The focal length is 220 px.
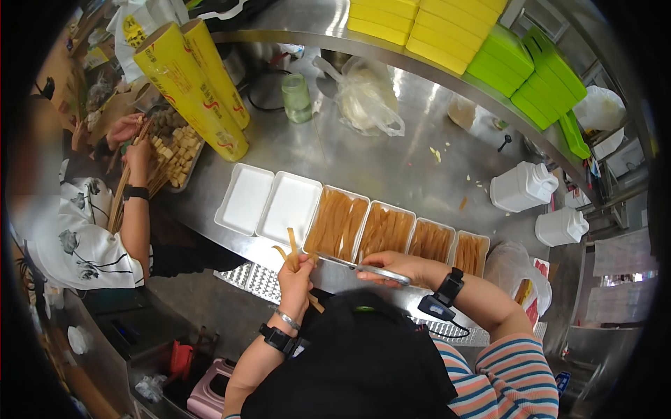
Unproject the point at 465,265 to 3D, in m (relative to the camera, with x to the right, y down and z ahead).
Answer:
(0.338, 0.153, 0.482)

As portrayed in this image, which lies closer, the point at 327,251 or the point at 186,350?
the point at 327,251

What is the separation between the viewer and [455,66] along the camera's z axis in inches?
11.07

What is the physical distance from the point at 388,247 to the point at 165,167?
2.126 feet

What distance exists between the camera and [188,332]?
0.966 metres

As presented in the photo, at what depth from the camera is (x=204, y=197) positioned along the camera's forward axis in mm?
524

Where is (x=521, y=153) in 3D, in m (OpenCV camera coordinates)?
(0.715, -0.214, 0.587)

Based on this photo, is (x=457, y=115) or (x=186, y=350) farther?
(x=186, y=350)

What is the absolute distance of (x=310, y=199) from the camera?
1.666 feet

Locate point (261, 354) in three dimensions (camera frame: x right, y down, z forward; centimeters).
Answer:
(-13.3, 25.5, 29.2)

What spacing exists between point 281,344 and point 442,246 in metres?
0.434

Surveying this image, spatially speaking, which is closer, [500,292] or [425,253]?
[500,292]

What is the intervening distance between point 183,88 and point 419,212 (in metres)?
0.596

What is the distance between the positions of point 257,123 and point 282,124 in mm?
83

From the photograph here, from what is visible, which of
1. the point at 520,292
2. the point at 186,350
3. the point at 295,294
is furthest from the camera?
the point at 186,350

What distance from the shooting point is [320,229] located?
49.0cm

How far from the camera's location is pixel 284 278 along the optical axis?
15.96 inches

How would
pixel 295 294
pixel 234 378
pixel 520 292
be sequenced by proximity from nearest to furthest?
pixel 234 378 → pixel 295 294 → pixel 520 292

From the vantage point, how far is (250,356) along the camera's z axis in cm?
28.6

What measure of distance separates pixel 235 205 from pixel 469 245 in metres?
0.622

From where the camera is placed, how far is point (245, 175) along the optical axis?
0.522 m

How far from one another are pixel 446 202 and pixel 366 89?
1.190 feet

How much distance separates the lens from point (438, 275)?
0.332m
